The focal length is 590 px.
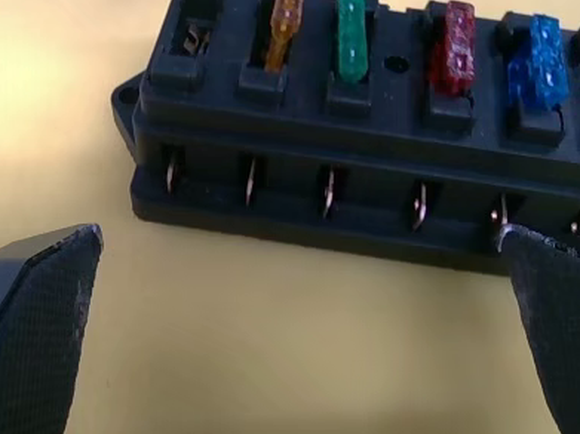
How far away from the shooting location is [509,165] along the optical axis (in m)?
0.109

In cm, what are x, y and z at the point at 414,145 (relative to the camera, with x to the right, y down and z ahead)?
(2.2, -1.3, 10.8)

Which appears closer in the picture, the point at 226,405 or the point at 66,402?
the point at 66,402

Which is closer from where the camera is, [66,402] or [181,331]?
[66,402]

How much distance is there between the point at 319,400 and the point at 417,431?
1.7cm

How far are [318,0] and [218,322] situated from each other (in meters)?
0.070

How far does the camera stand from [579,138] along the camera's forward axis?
0.361 feet

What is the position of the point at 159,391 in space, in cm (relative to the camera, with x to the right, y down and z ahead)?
(-2.3, 3.1, 10.3)

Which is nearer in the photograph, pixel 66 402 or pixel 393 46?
pixel 66 402

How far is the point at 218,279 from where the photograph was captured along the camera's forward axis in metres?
0.119

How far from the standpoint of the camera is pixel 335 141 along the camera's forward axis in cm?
11.0

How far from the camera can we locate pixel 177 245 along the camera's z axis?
121mm

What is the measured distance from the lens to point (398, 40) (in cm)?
11.9

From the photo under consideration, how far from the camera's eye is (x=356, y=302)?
11.9cm

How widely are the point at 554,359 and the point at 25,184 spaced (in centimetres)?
10.5

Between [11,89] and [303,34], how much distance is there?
72mm

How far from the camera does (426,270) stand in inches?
4.88

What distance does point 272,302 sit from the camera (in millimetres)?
117

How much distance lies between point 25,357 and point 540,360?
7.3cm

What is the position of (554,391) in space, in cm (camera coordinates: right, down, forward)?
(3.7, 2.5, 8.7)

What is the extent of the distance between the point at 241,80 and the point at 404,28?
0.126 ft
